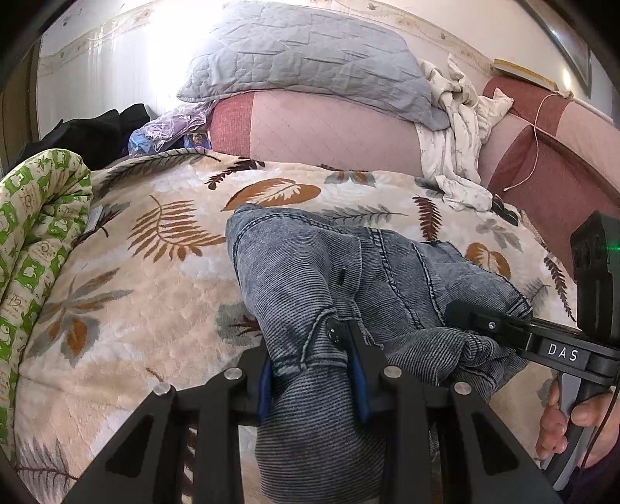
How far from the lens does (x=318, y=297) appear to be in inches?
4.30

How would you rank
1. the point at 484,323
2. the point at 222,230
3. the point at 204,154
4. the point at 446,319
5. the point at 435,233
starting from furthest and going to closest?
1. the point at 204,154
2. the point at 435,233
3. the point at 222,230
4. the point at 446,319
5. the point at 484,323

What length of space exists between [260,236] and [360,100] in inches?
19.50

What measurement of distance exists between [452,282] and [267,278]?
5.58 inches

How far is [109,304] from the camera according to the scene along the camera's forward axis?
0.18m

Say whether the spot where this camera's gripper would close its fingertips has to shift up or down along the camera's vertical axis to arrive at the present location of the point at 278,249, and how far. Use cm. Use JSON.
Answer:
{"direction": "up", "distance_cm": 4.4}

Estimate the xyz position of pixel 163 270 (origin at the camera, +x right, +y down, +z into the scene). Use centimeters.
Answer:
(-16.0, 0.5, 22.6)

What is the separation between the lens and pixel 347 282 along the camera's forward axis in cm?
14.7

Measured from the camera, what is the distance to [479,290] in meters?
0.15

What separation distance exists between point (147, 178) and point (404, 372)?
480 mm

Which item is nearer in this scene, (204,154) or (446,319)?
(446,319)

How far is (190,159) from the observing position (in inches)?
15.60

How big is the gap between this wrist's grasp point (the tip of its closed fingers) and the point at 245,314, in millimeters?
97

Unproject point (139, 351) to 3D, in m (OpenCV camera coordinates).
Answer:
(-0.144, 0.072, 0.154)

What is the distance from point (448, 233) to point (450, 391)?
15.24 inches

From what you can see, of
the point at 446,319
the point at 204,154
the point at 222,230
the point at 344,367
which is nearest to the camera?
the point at 344,367

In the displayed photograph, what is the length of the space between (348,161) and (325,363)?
50.4 centimetres

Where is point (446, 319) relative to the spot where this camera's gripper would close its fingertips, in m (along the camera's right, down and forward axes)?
(0.101, 0.004, 0.019)

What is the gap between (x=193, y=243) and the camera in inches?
10.45

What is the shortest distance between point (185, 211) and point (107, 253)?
0.447ft

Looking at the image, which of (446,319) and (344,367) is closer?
(344,367)

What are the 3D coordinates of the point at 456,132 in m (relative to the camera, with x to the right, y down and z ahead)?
(0.395, -0.360, 0.468)

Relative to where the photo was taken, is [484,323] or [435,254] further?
[435,254]

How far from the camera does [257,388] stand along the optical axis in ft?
0.24

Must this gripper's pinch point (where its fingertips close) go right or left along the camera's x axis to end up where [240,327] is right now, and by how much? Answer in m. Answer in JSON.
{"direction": "left", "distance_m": 0.060}

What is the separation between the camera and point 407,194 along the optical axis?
464 mm

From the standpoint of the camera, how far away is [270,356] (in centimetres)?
9.6
